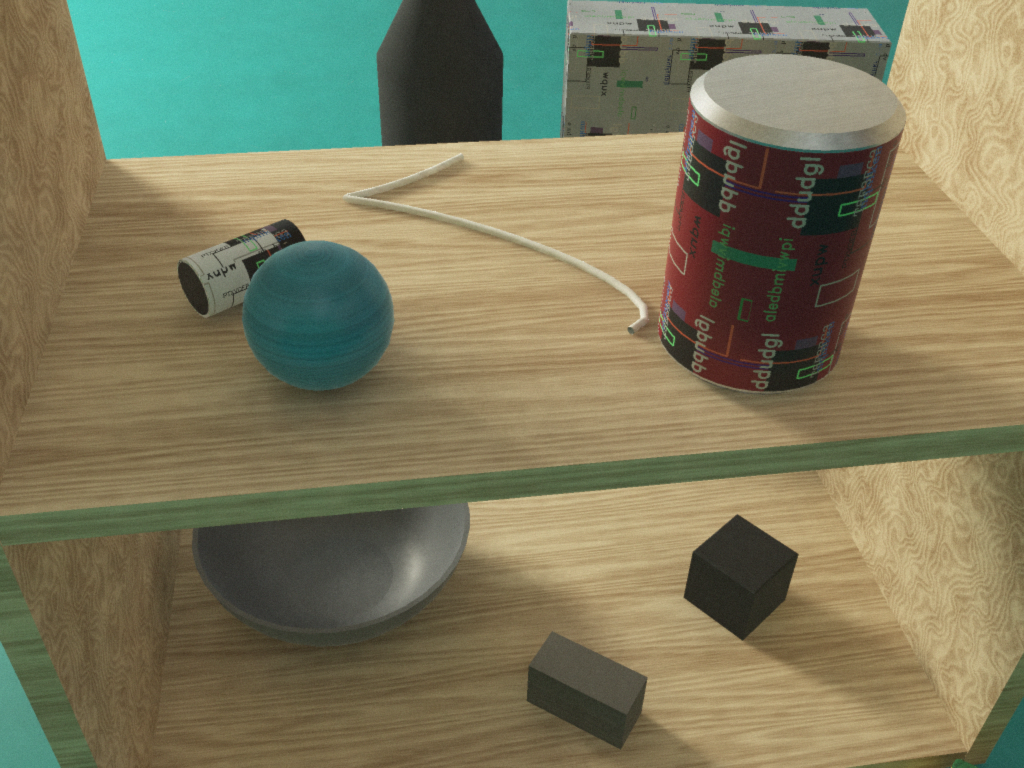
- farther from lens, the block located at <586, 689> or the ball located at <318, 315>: The block
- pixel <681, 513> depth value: 0.681m
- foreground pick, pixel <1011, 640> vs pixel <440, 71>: Pixel <1011, 640>
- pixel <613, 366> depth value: 0.413m
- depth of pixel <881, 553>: 0.630m
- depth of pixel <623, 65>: 0.633m
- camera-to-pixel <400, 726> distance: 0.555m
